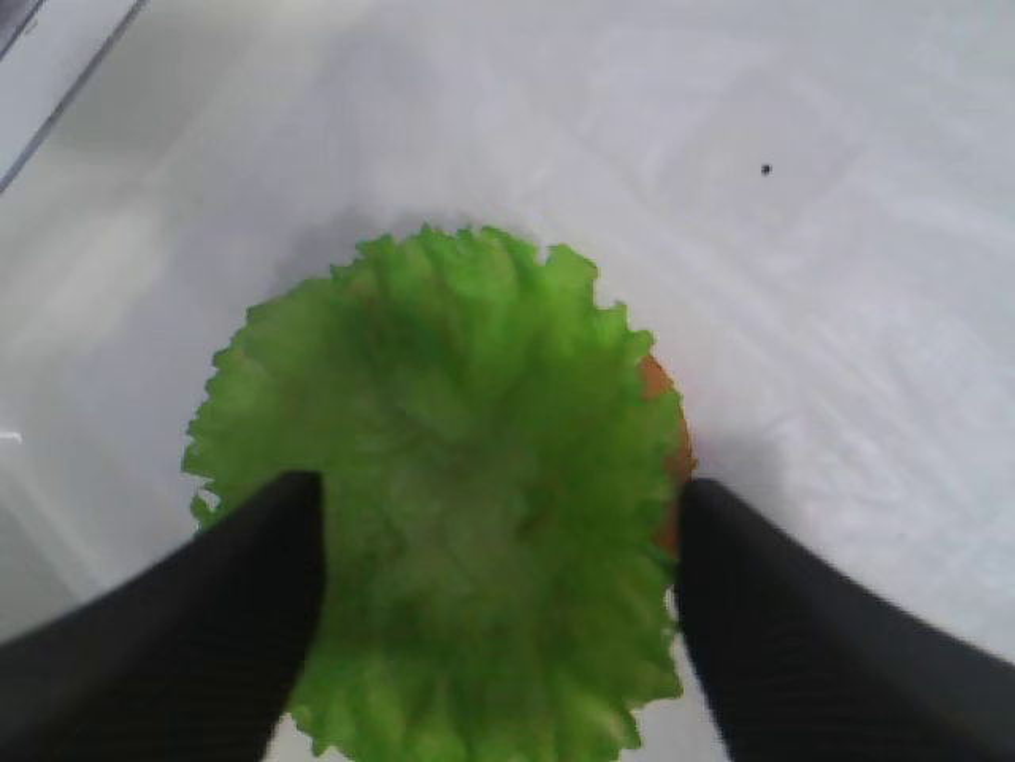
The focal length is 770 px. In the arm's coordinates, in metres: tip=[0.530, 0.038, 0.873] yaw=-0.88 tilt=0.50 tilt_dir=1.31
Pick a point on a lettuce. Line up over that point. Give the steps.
Lettuce: pixel (452, 508)
Going straight down, the gripper lands at: (535, 501)
Error right in the picture ≈ -0.015 m
Error up in the picture ≈ -0.002 m
Picture right, in the arm's axes = (cos(yaw), sin(yaw)) = (cos(-0.88), sin(-0.88)) = (0.637, -0.771)
Picture up, in the arm's axes = (-sin(yaw), cos(yaw)) = (0.771, 0.637)
Move = error right × picture right + error up × picture up = -0.015 × (0.637, -0.771) + (-0.002) × (0.771, 0.637) = (-0.011, 0.010) m
Target = tip + move = (0.530, 0.038) + (-0.011, 0.010) = (0.519, 0.048) m
Length of the move = √((-0.011)² + 0.010²) = 0.015 m
Lined up already (within 0.02 m)? 0.015 < 0.02, so yes
